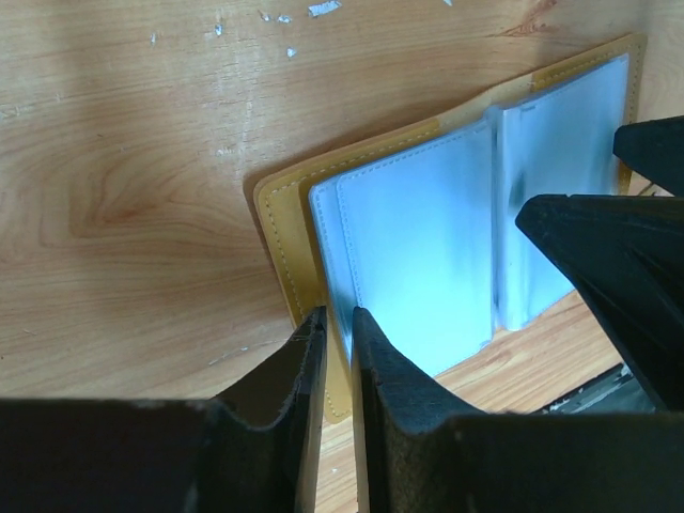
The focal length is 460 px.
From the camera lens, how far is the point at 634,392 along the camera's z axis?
31.1 centimetres

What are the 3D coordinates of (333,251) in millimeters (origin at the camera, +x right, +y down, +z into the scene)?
(-2, -1, 138)

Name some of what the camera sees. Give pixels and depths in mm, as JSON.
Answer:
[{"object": "card holder", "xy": [416, 246], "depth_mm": 153}]

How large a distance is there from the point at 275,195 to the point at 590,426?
10.7 cm

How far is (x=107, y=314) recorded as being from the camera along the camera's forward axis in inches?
4.75

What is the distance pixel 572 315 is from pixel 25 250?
23.4cm

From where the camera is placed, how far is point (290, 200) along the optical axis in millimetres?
131

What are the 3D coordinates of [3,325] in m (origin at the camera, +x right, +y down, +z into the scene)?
(-0.081, 0.017, 0.110)

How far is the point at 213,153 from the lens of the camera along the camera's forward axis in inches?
4.57

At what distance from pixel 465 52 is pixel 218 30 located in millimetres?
74

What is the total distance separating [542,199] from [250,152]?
0.302 feet

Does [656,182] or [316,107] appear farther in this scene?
[656,182]

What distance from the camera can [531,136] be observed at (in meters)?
0.156

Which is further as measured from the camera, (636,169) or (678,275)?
(636,169)

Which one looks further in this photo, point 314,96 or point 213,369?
point 213,369

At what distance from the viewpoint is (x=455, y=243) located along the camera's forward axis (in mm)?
160

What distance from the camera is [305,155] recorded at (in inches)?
5.04

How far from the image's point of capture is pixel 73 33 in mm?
93
